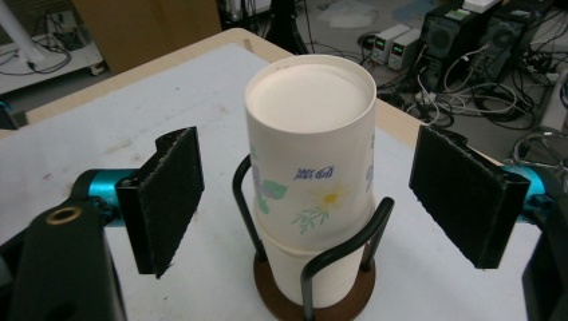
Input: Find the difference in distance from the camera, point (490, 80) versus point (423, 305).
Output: Close to 1.2 metres.
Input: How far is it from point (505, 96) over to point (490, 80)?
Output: About 0.1 metres apart.
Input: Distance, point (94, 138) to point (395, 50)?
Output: Roughly 1.6 metres in a straight line.
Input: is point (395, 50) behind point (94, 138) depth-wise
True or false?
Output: True.
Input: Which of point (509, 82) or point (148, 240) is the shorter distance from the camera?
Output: Point (148, 240) sits closer.
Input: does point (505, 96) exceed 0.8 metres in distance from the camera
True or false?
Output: True.
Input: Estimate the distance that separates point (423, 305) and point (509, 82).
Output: About 1.7 metres apart.
